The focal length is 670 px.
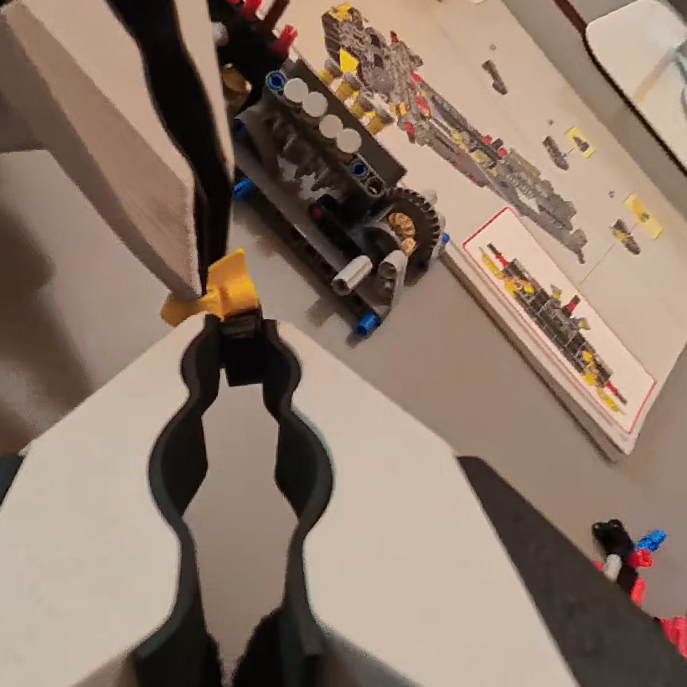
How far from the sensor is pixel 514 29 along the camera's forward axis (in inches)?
16.47

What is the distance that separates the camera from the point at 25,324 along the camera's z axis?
0.573 ft

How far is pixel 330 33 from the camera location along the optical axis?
0.311 meters

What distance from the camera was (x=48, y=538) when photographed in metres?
0.076

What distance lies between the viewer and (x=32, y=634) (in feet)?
0.211

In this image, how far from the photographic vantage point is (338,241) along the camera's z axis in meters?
0.245

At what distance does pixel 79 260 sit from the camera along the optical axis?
194 mm

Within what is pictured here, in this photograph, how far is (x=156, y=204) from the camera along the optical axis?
5.30 inches
